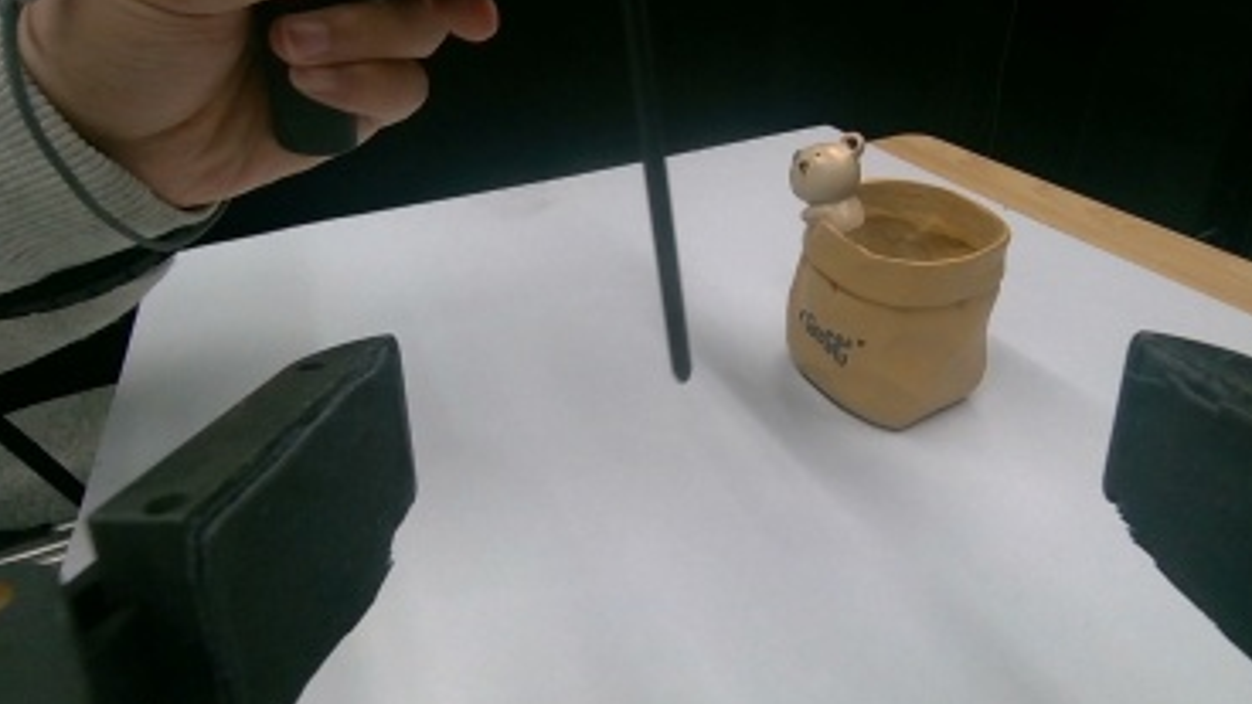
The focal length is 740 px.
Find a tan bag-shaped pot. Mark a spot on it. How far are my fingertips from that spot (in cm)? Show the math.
Where the fingertips would meet: at (747, 355), depth ≈ 11.2 cm
Tan bag-shaped pot: at (899, 280), depth ≈ 26.0 cm
Forward = object depth − fingertip depth = 26.0 − 11.2 = 14.8 cm
Right of the fingertips ≈ 6.5 cm
Down from the fingertips ≈ -1.8 cm
Distance = √(forward² + right² + down²) = √(14.8² + 6.5² + (-1.8)²) = 16.3 cm
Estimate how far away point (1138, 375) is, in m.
0.078
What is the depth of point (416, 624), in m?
0.223
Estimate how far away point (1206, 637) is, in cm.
21.6
